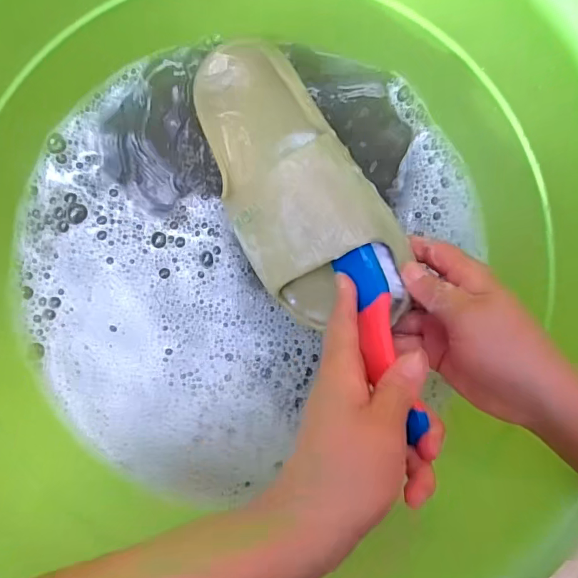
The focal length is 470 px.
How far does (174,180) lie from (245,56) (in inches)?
4.07

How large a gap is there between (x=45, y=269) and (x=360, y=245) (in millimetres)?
232

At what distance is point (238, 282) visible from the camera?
0.36m

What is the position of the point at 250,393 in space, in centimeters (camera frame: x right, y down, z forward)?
(-3.0, 8.0, 36.3)

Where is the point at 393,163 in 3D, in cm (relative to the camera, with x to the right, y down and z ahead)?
(8.4, -10.1, 37.9)

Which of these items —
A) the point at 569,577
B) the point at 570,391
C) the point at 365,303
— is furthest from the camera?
the point at 569,577

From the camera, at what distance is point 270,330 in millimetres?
368

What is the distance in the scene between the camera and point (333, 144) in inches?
11.72

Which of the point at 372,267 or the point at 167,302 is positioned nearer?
the point at 372,267

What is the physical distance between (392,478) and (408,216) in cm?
23.0

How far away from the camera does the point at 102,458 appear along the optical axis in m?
0.35

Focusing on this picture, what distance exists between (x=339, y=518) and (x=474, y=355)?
0.11 meters

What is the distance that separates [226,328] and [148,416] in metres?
0.09

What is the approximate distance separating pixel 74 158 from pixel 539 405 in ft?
1.11

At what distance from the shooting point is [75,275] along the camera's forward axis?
1.157ft

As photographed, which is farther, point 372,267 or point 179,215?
point 179,215

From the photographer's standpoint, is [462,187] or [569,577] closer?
[462,187]

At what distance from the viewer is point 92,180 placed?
0.35 metres

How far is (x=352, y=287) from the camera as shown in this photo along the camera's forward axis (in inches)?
11.22

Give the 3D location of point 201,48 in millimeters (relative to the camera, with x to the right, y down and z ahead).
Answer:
(-64, -177, 347)

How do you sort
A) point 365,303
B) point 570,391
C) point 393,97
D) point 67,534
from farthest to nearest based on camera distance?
point 393,97 > point 67,534 > point 365,303 > point 570,391

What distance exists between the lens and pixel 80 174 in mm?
346

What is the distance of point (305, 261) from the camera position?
0.29 m
